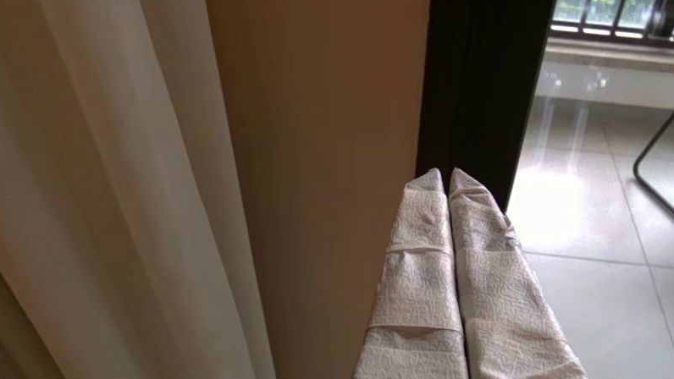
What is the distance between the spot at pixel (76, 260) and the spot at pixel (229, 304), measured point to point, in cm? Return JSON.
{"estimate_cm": 12}

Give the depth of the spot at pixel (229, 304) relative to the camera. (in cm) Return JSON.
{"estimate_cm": 48}

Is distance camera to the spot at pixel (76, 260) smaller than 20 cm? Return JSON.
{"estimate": false}

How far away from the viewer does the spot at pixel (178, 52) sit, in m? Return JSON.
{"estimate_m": 0.38}

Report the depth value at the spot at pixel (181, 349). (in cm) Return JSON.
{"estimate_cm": 48}

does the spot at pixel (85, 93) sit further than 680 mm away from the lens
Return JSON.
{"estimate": false}

